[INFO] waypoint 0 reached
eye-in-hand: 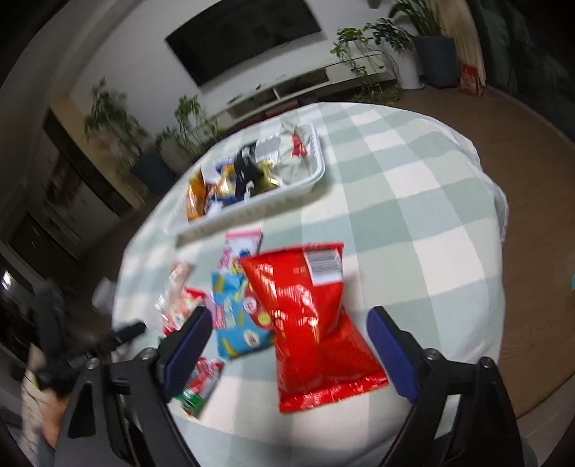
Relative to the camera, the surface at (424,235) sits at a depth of 166 millimeters.
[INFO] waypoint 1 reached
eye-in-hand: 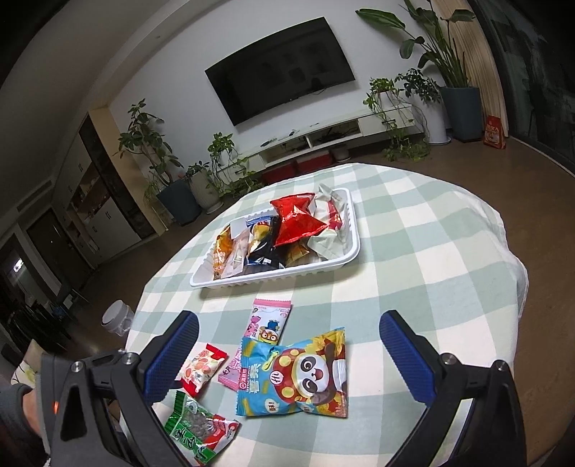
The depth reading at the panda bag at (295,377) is 162 millimeters.
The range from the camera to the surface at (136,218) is 2732 millimeters.
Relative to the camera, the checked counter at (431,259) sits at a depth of 220 millimeters.
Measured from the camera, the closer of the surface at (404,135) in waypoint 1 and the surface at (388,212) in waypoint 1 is the surface at (388,212) in waypoint 1.
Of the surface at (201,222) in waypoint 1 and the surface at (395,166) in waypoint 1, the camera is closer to the surface at (395,166) in waypoint 1.
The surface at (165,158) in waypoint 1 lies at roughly 2238 millimeters from the camera.
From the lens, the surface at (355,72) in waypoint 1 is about 1578 millimeters away.
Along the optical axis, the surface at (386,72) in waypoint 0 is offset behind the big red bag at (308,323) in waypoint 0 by 1227 millimeters.
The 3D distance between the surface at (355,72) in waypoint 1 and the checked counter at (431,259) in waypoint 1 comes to 2273 millimeters.
